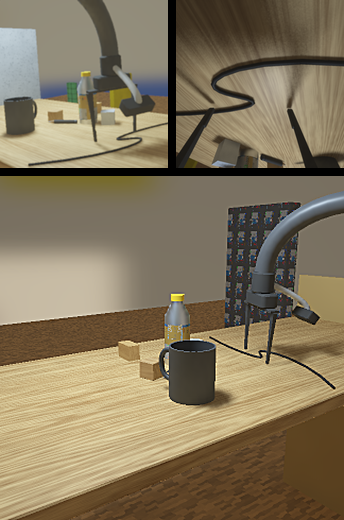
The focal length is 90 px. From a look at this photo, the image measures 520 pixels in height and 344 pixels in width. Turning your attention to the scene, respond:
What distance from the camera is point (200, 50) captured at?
0.305 ft

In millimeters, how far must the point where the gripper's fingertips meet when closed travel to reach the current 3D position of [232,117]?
48

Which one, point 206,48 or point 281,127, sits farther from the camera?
point 281,127

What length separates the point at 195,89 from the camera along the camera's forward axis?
0.407 feet

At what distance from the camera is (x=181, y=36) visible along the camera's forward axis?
0.282 ft

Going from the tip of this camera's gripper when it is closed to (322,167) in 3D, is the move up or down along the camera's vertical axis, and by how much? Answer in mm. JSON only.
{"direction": "down", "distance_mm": 171}

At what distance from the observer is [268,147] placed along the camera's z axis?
0.226m

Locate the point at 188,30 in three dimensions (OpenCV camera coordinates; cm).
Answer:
(-6.5, -4.9, 8.3)

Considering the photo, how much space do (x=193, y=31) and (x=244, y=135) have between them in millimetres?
195

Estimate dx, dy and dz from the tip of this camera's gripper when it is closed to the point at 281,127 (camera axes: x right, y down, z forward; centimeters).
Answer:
(5.5, 4.3, 3.5)

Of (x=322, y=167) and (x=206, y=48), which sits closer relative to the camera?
(x=206, y=48)

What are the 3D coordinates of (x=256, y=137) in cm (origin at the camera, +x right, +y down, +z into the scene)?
(-0.7, 11.5, 19.6)

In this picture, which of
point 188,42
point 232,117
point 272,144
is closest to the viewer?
point 188,42

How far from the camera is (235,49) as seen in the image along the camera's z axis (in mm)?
91

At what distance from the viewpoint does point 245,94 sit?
12.6 centimetres

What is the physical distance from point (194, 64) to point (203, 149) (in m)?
0.268

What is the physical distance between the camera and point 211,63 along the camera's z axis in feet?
0.332

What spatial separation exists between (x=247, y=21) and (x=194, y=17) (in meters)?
0.044

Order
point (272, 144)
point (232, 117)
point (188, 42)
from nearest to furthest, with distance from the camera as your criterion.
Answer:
1. point (188, 42)
2. point (232, 117)
3. point (272, 144)

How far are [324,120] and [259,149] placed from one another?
0.176 metres

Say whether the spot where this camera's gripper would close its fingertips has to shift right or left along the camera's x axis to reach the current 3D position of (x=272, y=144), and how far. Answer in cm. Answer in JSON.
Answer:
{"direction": "right", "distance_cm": 4.4}

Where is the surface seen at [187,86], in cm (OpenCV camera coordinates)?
(-9.7, 0.3, 12.1)

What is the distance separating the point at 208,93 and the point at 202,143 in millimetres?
182

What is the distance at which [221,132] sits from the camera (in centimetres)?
19.4

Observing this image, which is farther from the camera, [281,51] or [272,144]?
[272,144]

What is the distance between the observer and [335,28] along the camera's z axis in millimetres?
77

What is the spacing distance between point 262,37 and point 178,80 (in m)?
0.118
